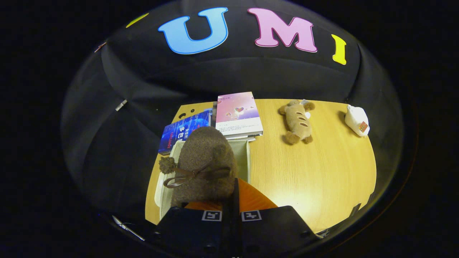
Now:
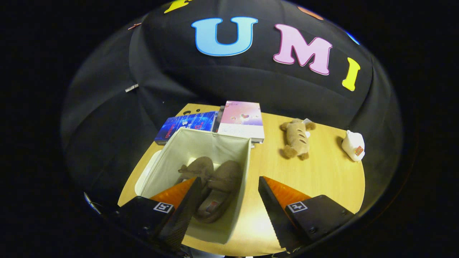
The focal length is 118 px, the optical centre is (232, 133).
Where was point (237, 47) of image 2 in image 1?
[213, 39]
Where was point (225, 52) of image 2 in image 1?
[202, 48]
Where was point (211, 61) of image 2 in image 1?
[191, 59]
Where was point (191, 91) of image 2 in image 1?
[181, 92]
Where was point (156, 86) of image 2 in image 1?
[145, 96]
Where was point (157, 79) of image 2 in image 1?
[143, 89]
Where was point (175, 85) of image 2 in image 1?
[163, 91]
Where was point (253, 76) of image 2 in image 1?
[239, 65]
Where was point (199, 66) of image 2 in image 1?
[181, 66]
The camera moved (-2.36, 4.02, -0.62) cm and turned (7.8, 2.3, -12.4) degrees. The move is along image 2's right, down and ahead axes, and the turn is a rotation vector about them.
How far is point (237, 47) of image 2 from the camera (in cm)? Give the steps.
Same point in image 1: (213, 39)
Lens distortion: too large to triangulate
Depth ≈ 41.9 cm
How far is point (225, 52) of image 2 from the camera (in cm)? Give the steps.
Same point in image 1: (202, 48)
Lens distortion: too large to triangulate
Depth ≈ 45.0 cm
